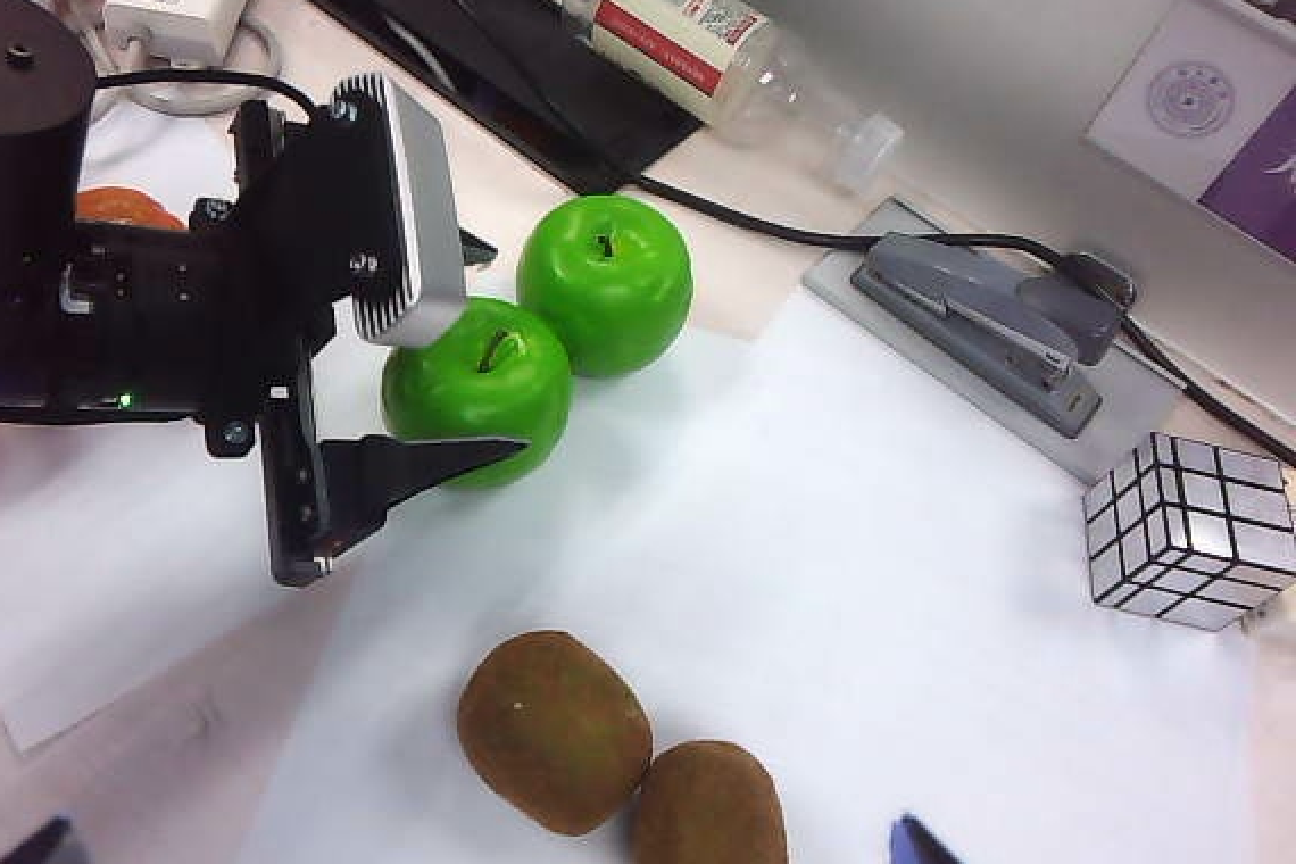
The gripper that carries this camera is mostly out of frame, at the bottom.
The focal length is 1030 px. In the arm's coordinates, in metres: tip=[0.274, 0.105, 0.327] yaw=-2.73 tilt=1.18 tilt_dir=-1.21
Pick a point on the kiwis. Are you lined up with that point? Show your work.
Kiwis: at (553, 728)
Spot straight below the gripper: below the image
Gap right in the image ~ 0.028 m
Gap up in the image ~ 0.098 m
Image right, in the arm's axes = (cos(yaw), sin(yaw)) = (cos(-2.73), sin(-2.73)) = (-0.916, -0.400)
Image up, in the arm's axes = (-sin(yaw), cos(yaw)) = (0.400, -0.916)
Move = gap right * image right + gap up * image up = 0.028 * (-0.916, -0.400) + 0.098 * (0.400, -0.916) = (0.014, -0.101) m
Goal = tip + move = (0.274, 0.105) + (0.014, -0.101) = (0.288, 0.004) m
Distance to move = sqrt(0.014**2 + (-0.101)**2) = 0.102 m
Lined up (within 0.02 m)? 0.102 >= 0.02, so no
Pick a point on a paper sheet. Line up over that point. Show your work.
Paper sheet: at (862, 635)
Spot straight below the gripper: below the image
Gap right in the image ~ 0.163 m
Gap up in the image ~ 0.164 m
Image right, in the arm's axes = (cos(yaw), sin(yaw)) = (cos(-2.73), sin(-2.73)) = (-0.916, -0.400)
Image up, in the arm's axes = (-sin(yaw), cos(yaw)) = (0.400, -0.916)
Move = gap right * image right + gap up * image up = 0.163 * (-0.916, -0.400) + 0.164 * (0.400, -0.916) = (-0.084, -0.215) m
Goal = tip + move = (0.274, 0.105) + (-0.084, -0.215) = (0.190, -0.110) m
Distance to move = sqrt((-0.084)**2 + (-0.215)**2) = 0.231 m
Lined up before the move (within 0.02 m)? 0.231 >= 0.02, so no
